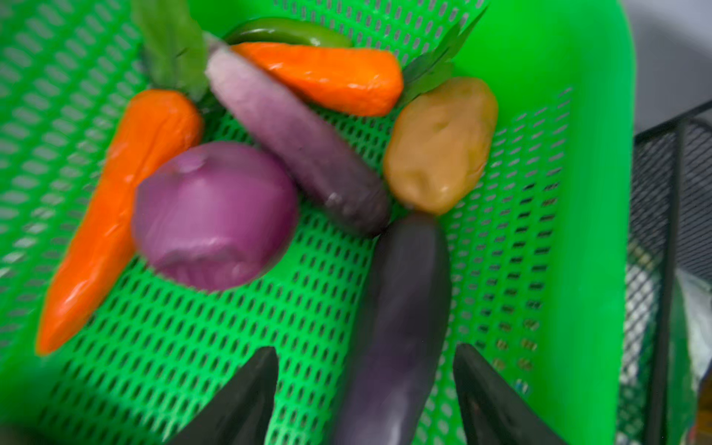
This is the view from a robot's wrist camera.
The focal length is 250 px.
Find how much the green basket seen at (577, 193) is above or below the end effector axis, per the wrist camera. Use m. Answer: 0.052 m up.
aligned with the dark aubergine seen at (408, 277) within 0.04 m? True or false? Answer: True.
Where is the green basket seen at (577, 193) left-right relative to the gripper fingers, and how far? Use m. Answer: 0.086 m right.
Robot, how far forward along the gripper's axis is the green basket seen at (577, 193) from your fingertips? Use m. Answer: 0.029 m.
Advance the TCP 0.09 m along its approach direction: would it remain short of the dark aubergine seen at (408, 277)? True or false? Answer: False.
